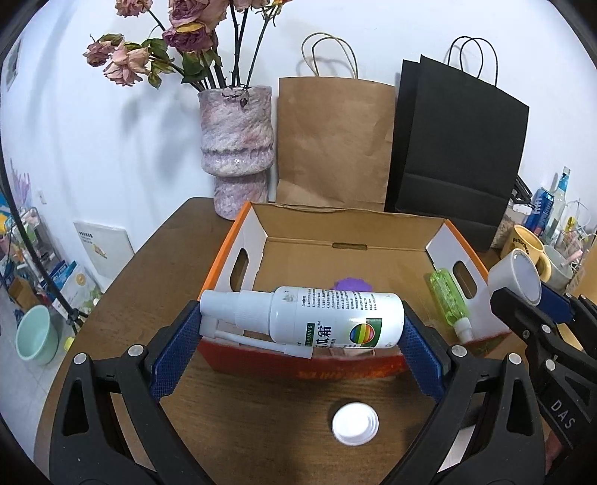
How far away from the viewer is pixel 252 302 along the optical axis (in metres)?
0.10

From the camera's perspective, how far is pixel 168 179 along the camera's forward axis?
0.51m

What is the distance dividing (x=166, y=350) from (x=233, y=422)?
148mm

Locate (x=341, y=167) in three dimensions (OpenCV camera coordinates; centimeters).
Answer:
(7.6, -11.8, 37.4)

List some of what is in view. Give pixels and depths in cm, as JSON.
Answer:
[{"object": "red-and-orange cardboard box", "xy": [239, 261], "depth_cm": 26.3}, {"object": "green bottle", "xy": [448, 295], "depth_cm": 24.7}, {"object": "brown bag", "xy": [336, 142], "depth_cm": 35.7}, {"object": "white cap", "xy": [355, 424], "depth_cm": 14.0}, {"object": "black bag", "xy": [459, 149], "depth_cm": 28.4}, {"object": "white spray bottle", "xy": [336, 317], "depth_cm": 9.1}]

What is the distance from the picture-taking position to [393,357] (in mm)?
146

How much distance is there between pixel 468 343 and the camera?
146mm

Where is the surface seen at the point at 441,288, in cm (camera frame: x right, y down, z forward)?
(19.6, 6.9, 26.1)

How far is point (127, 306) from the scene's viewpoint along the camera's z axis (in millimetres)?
238

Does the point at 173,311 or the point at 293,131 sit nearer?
the point at 173,311

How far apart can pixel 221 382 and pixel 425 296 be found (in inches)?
10.87

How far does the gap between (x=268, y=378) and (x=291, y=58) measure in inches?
19.04

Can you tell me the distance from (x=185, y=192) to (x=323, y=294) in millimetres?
531

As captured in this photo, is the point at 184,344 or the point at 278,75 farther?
the point at 278,75

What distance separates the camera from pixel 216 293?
10.6cm

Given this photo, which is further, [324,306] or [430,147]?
[430,147]

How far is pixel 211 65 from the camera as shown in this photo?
276 millimetres

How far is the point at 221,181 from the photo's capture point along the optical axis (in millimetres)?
377
